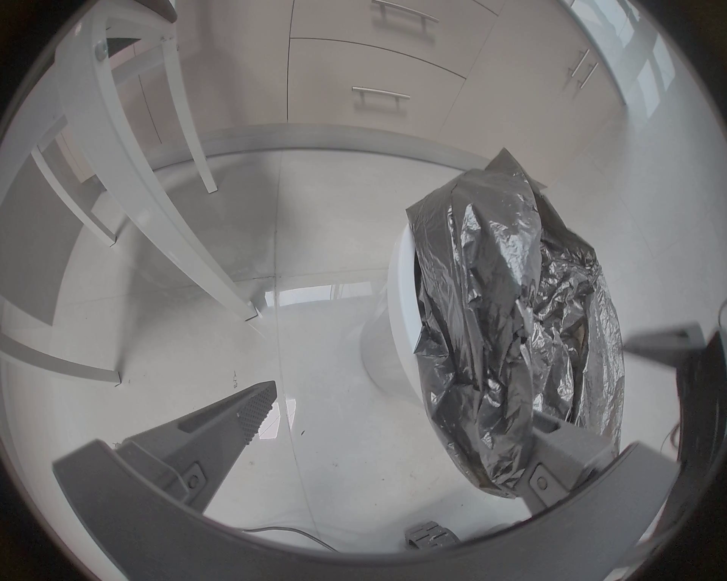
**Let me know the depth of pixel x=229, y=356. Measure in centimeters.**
~27.7 centimeters

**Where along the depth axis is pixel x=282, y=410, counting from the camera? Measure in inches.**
~10.4 inches

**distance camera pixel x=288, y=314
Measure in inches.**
~13.0 inches

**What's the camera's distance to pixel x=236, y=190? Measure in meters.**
~0.417 meters

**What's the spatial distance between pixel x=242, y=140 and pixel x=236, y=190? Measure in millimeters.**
~209 millimeters

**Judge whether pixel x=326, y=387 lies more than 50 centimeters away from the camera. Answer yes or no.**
no

